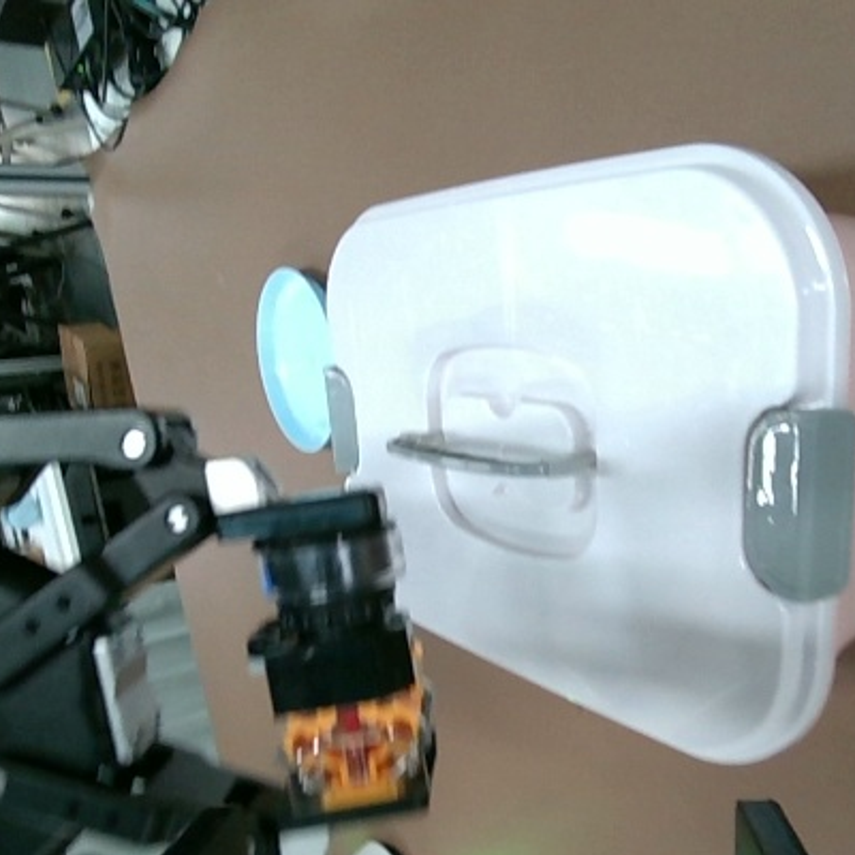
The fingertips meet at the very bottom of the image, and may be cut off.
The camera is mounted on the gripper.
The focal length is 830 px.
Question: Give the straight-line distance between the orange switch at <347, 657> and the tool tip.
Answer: 46 millimeters.

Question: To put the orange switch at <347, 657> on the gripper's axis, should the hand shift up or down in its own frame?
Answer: Up.

